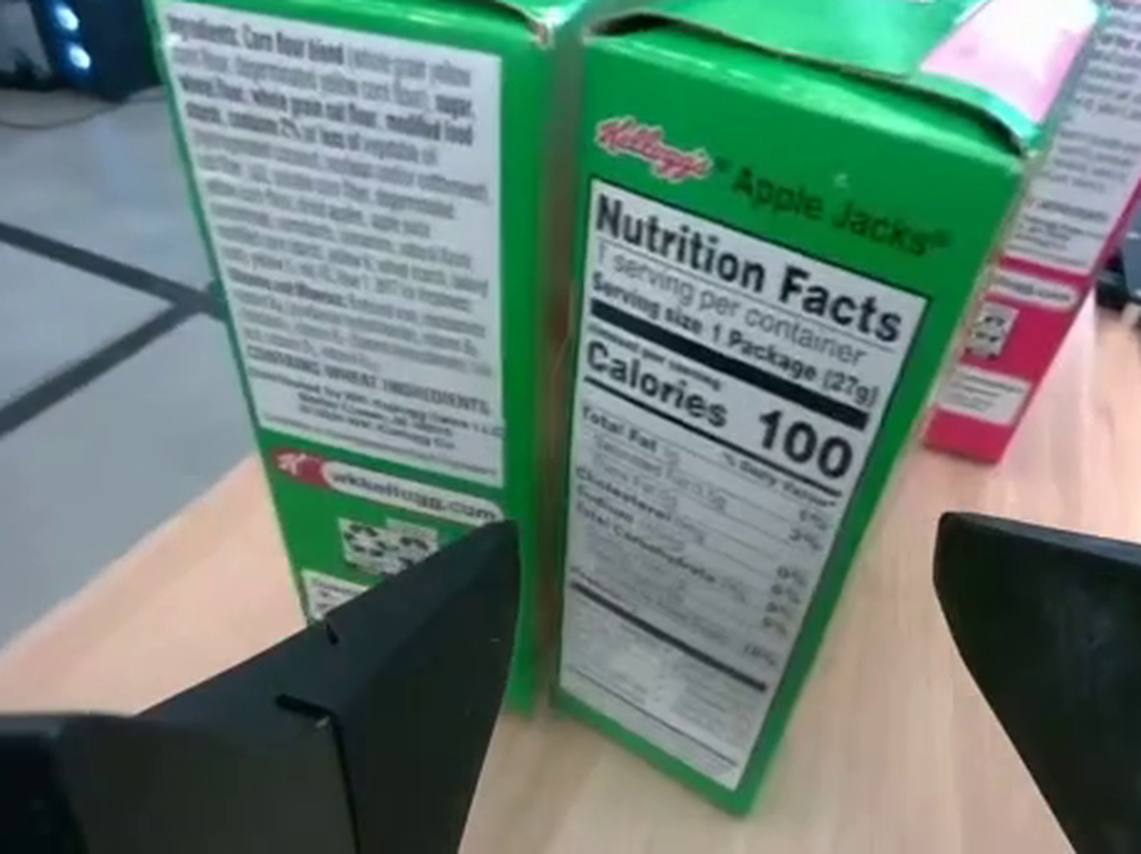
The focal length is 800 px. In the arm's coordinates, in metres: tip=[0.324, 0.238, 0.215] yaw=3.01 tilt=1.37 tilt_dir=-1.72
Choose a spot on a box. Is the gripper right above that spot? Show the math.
Box: at (810, 147)
Where the gripper would land: (720, 587)
Offset right in the image ~ 0.000 m
Offset up in the image ~ -0.014 m (as if seen from straight overhead; perspective puts the point's pixel above the landing spot)
Image right, in the arm's axes = (cos(yaw), sin(yaw)) = (cos(3.01), sin(3.01)) = (-0.991, 0.131)
Image up, in the arm's axes = (-sin(yaw), cos(yaw)) = (-0.131, -0.991)
Move = offset right * image right + offset up * image up = 0.000 * (-0.991, 0.131) + (-0.014) * (-0.131, -0.991) = (0.002, 0.014) m
Goal = tip + move = (0.324, 0.238) + (0.002, 0.014) = (0.326, 0.252) m
Distance to move = sqrt(0.002**2 + 0.014**2) = 0.014 m
Lined up (within 0.02 m)? 0.014 < 0.02, so yes
